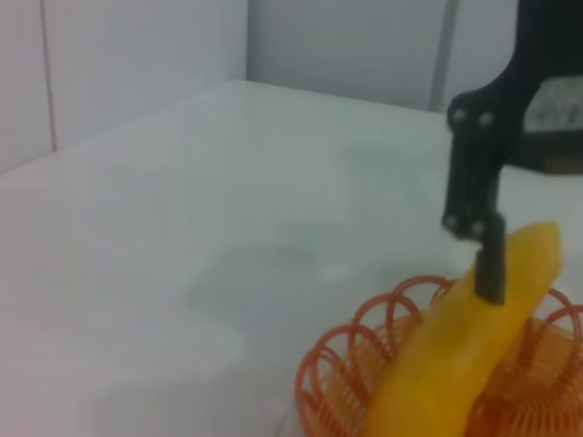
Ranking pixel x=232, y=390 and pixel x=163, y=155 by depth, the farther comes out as pixel x=163, y=155.
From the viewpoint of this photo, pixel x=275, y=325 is sixteen inches away.
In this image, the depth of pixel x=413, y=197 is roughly twenty-four inches.
